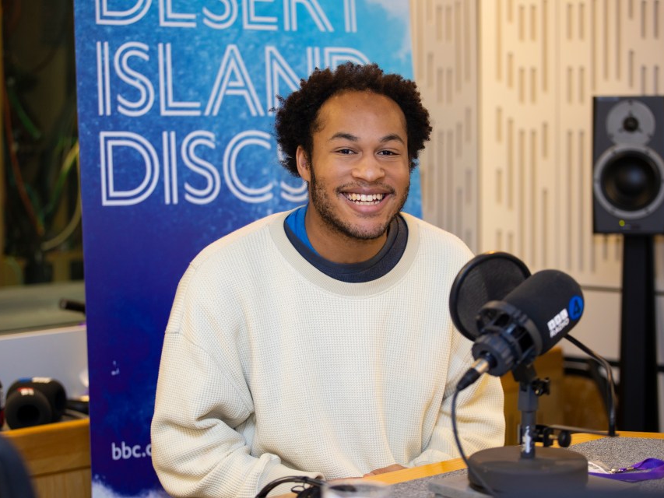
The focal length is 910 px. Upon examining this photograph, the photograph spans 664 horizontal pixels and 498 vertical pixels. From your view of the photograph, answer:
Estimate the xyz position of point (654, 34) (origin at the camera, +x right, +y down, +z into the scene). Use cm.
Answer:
(139, -93, 395)

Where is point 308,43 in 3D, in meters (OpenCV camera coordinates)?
(-0.07, -0.61, 2.71)

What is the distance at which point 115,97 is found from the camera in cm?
245

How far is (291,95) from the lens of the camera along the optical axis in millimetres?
2179

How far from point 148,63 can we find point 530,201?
233 centimetres

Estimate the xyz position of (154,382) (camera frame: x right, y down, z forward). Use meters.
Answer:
(-0.49, 0.37, 2.49)

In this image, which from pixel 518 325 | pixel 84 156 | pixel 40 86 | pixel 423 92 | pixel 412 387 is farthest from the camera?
pixel 40 86

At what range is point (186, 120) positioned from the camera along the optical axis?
255 centimetres

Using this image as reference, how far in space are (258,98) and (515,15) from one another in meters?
2.06

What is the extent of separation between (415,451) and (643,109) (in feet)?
7.23

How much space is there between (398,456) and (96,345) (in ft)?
3.15

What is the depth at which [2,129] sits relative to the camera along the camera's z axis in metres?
4.95

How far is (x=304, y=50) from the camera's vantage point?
2.70 metres

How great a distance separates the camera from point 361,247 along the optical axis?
1983 mm

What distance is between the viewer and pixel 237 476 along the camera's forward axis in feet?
5.62

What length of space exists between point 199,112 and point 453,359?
1074 millimetres

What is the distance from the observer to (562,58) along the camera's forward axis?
418 cm

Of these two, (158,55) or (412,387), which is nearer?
(412,387)

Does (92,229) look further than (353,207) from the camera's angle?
Yes

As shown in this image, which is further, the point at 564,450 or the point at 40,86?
the point at 40,86

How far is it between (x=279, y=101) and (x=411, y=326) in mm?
870

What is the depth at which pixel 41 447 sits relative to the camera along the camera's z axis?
7.91 feet

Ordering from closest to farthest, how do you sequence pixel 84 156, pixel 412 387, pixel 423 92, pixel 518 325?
pixel 518 325
pixel 412 387
pixel 84 156
pixel 423 92
